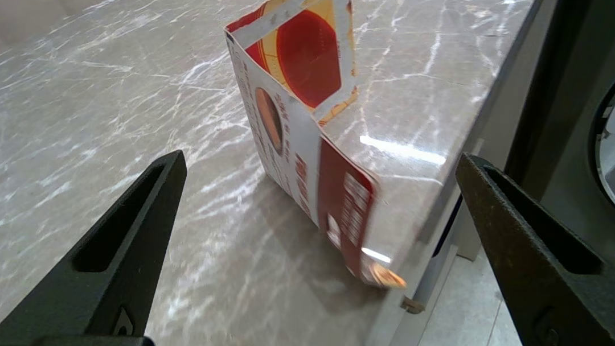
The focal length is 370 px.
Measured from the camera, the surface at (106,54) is 385 mm away.
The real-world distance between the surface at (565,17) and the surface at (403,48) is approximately 398 mm.
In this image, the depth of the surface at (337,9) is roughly 171 mm.
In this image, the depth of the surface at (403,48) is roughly 277 mm.
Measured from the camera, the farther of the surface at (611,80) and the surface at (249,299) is the surface at (611,80).
